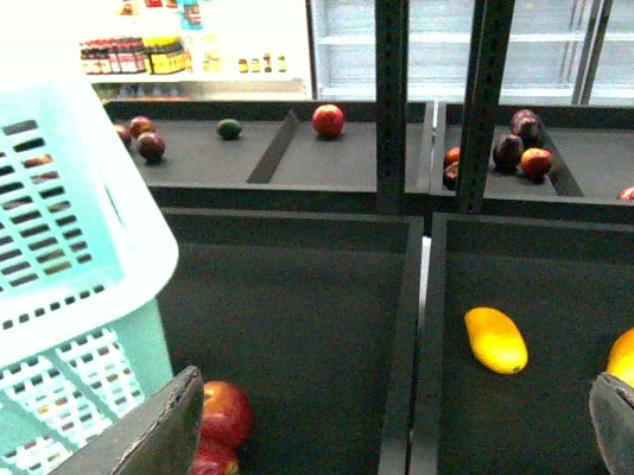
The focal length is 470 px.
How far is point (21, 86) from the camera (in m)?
0.345
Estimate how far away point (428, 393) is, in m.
0.508
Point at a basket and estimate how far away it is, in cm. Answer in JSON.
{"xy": [49, 264], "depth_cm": 42.1}
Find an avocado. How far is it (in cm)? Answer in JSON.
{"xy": [229, 130], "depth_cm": 141.9}
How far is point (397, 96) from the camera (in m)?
0.781
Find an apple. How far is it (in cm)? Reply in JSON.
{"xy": [328, 120], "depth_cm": 137.7}
